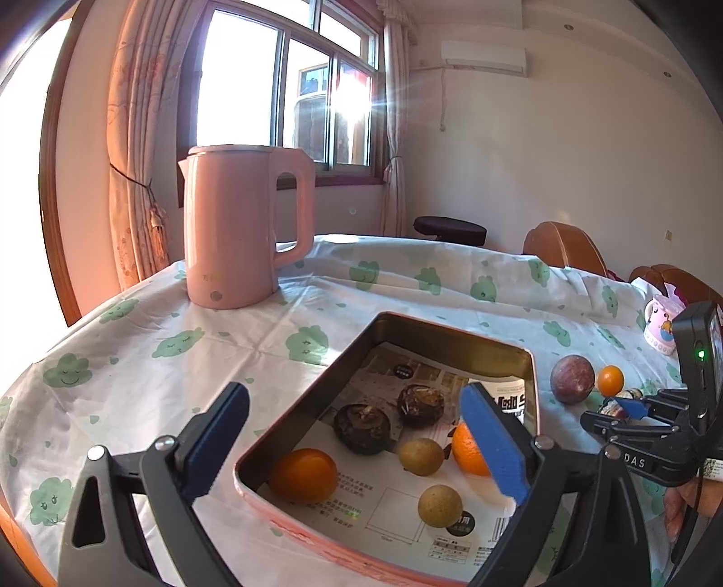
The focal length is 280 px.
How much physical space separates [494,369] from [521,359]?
0.096ft

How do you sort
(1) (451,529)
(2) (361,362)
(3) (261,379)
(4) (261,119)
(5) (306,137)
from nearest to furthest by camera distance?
(1) (451,529)
(3) (261,379)
(2) (361,362)
(4) (261,119)
(5) (306,137)

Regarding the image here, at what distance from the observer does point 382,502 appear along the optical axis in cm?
13.7

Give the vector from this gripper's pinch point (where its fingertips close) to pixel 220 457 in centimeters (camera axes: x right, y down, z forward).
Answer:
(-4.5, 1.6, -5.4)

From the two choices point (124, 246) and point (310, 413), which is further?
point (124, 246)

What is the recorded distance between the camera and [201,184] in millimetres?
276

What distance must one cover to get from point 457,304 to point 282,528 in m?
0.342

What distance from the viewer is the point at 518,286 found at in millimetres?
389

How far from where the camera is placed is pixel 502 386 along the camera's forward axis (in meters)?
0.220

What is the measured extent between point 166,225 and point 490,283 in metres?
0.896

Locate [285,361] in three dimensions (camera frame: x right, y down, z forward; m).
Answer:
(-0.064, 0.050, 0.253)

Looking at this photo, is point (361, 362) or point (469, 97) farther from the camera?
point (469, 97)

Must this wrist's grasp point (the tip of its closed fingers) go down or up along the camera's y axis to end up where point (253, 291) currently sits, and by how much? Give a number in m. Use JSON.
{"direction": "up", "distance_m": 0.058}

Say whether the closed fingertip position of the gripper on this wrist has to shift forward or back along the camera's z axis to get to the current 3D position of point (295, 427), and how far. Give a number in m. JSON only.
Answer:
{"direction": "forward", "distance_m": 0.030}

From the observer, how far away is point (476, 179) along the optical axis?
2.091 meters

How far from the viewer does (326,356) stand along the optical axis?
0.266m

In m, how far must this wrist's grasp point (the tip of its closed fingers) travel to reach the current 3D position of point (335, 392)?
0.087

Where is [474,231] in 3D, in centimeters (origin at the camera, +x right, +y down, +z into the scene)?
(90.6, -58.2, 187.2)

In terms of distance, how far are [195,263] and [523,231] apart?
8.290ft

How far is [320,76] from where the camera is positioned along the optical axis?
1.334m

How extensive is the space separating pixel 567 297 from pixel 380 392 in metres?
0.377

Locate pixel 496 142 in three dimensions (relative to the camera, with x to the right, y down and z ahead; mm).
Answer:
(1257, -1468, 1859)

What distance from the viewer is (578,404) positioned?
0.195m

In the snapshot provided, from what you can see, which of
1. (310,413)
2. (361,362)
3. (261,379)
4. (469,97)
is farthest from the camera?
(469,97)

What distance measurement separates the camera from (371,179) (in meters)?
2.038

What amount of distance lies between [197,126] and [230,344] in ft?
3.342

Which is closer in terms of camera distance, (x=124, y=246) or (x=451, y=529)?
(x=451, y=529)
